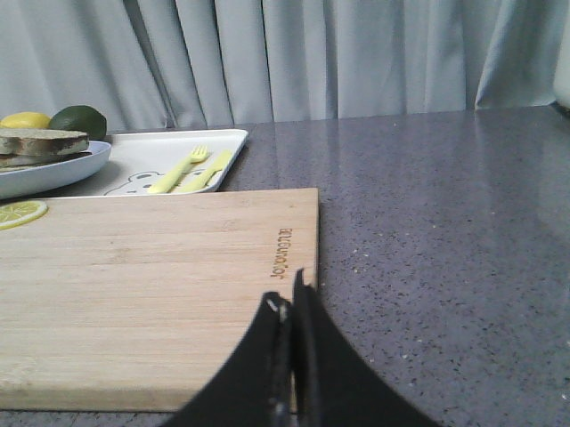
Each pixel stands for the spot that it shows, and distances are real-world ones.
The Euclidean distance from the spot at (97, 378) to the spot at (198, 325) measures 0.054m.
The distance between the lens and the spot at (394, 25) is 0.696m.
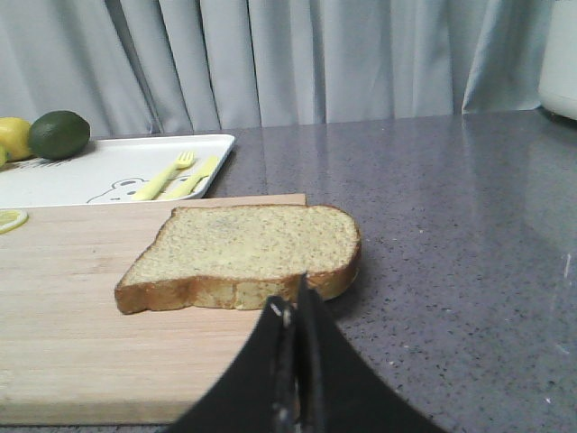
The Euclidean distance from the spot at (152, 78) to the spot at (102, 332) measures 0.581m.
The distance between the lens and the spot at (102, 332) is 0.246m.
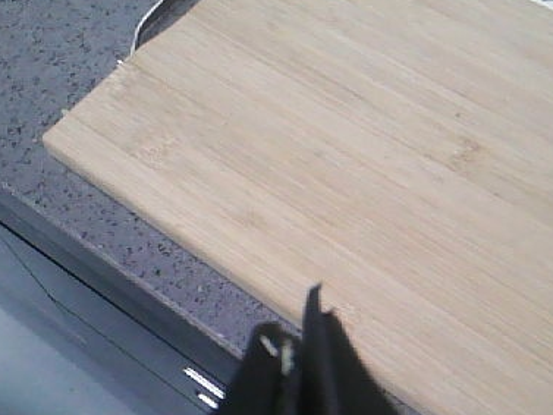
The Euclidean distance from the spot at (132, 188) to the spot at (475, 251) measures 0.172m.
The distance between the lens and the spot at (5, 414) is 1.160m.
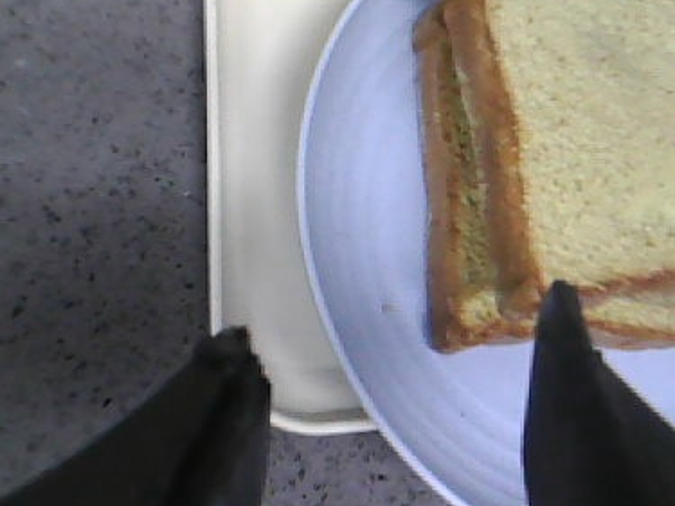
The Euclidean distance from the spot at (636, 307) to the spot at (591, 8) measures 0.093m.
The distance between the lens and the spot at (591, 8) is 0.261m.
